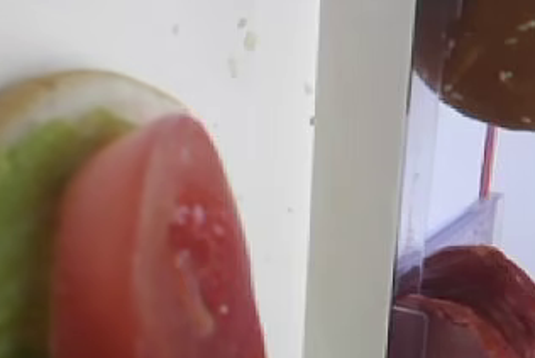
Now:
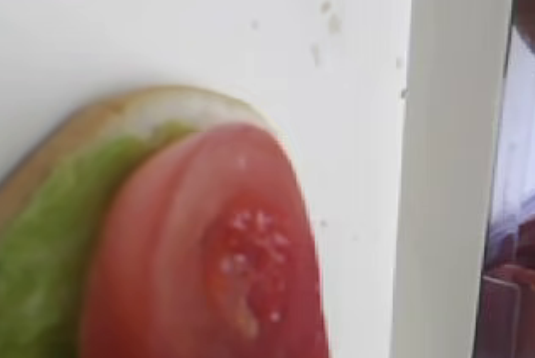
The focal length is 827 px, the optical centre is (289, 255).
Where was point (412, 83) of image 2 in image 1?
[320, 111]
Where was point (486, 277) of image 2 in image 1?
[395, 306]
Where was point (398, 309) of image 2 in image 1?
[309, 339]
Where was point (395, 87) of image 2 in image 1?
[304, 113]
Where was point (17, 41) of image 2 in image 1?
out of view
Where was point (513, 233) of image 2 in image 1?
[418, 265]
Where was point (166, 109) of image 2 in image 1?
[97, 91]
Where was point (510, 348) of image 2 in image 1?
out of view
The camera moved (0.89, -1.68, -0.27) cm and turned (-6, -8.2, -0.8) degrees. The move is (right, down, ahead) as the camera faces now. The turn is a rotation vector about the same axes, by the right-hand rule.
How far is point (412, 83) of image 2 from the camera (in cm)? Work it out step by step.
In image 1: (320, 111)
Lens distortion: small
Without the rotation = (320, 111) rotated by (6, 8.2, 0.8) degrees = (445, 18)
Parallax in y = 18 - 83 = -65 px
Pixels from centre = 18 - 255 = -237 px
Depth = (focal length * move down - pixels from centre * move ahead) / parallax = (827 * (-1.68) - (-237) * (-0.27)) / (-65) = (-1389.36 - 63.99) / (-65) = -1453.35 / (-65) = 22.4 cm
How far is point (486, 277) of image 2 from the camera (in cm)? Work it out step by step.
In image 1: (395, 306)
Lens distortion: small
Without the rotation = (395, 306) rotated by (6, 8.2, 0.8) degrees = (518, 222)
Parallax in y = 222 - 277 = -55 px
Pixels from centre = 222 - 255 = -33 px
Depth = (focal length * move down - pixels from centre * move ahead) / parallax = (827 * (-1.68) - (-33) * (-0.27)) / (-55) = (-1389.36 - 8.91) / (-55) = -1398.27 / (-55) = 25.4 cm
